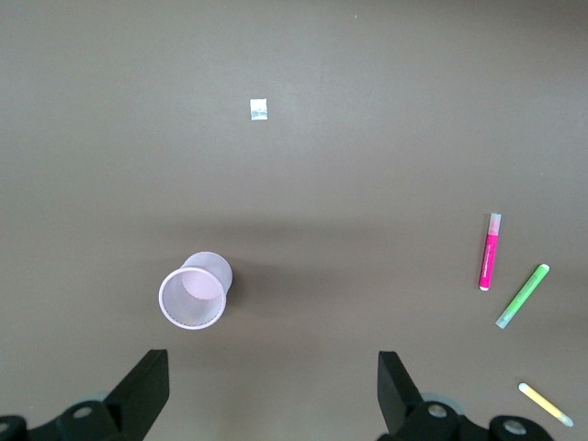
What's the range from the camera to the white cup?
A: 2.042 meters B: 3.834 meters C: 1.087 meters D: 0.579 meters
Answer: D
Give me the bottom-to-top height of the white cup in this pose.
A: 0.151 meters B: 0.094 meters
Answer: B
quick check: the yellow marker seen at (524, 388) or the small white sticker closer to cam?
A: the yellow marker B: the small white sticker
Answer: B
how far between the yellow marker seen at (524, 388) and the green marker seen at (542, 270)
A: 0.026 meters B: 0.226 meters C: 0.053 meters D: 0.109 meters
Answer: B
